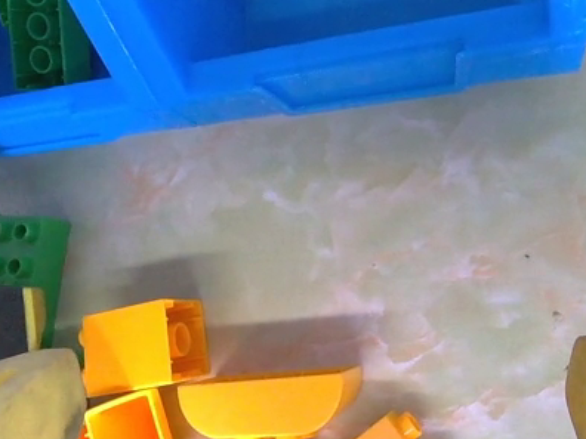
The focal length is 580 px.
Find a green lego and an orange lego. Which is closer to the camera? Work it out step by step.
Green lego: pixel (24, 254), depth ≈ 26.3 cm
Orange lego: pixel (147, 345), depth ≈ 22.2 cm
Comparison: 22.2 < 26.3
Answer: orange lego
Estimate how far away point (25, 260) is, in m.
0.261
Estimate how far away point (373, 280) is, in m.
0.233
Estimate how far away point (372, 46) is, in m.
0.199
